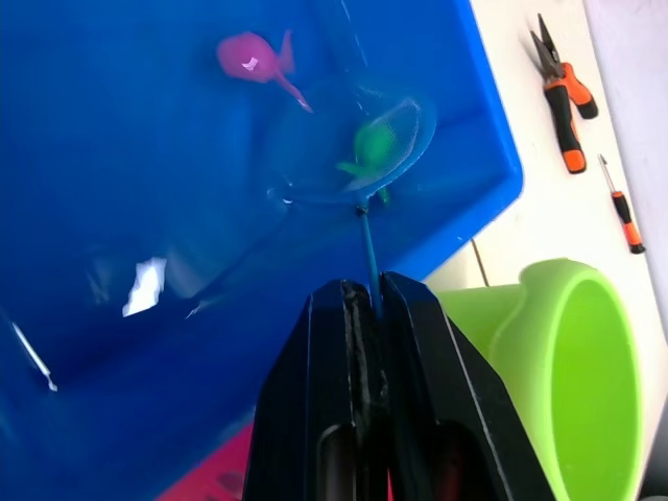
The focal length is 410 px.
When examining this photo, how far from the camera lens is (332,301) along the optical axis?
0.258 ft

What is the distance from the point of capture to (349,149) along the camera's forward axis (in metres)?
0.195

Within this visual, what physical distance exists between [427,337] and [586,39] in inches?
24.37

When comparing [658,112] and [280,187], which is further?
[658,112]

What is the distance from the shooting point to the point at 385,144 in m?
0.173

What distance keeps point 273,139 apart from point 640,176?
596mm

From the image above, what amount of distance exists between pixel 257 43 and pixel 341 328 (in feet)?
0.446

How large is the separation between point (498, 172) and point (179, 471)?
0.171 m

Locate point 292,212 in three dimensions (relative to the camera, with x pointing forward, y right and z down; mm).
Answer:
(177, -18, -15)

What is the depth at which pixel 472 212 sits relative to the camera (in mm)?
170

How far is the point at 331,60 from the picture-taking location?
0.201m

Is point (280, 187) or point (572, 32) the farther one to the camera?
point (572, 32)

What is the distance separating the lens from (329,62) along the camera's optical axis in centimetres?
20.1

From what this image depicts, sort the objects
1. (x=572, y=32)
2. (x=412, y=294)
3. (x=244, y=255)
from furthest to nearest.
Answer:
(x=572, y=32) → (x=244, y=255) → (x=412, y=294)

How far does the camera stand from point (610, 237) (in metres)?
0.482

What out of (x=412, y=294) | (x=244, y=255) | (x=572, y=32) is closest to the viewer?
(x=412, y=294)

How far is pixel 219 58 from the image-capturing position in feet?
0.539

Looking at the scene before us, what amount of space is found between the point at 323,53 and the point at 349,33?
16 millimetres

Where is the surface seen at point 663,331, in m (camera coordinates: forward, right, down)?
(0.579, 0.473, 0.119)

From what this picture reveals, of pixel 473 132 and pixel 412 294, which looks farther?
pixel 473 132

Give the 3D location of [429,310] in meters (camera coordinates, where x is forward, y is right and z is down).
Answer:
(0.073, 0.017, 0.011)

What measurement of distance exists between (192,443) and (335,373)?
1.74 inches

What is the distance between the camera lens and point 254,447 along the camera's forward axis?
5.8 centimetres
